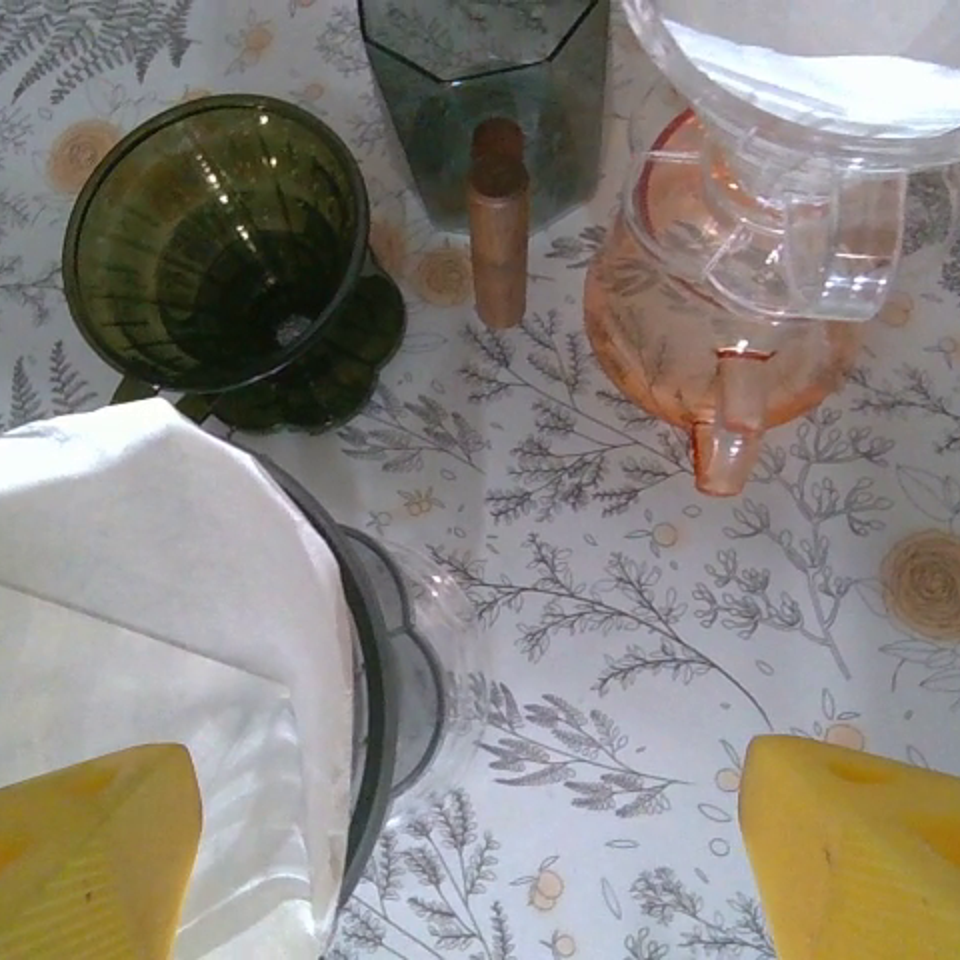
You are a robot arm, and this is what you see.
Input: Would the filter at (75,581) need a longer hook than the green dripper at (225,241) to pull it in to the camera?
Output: no
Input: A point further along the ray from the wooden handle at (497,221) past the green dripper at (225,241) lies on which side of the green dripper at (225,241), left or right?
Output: left
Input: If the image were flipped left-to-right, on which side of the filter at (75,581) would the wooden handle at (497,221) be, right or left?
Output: left
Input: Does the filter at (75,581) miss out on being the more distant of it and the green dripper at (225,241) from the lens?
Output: yes
